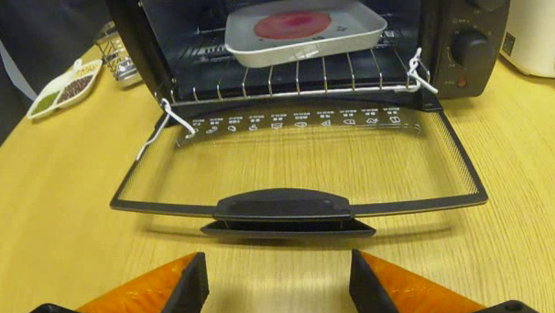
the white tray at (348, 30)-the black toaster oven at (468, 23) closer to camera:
black toaster oven
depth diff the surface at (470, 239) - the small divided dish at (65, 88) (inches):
-10.5
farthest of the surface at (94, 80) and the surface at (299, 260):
surface at (94, 80)
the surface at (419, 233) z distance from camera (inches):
7.0
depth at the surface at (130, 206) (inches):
7.6
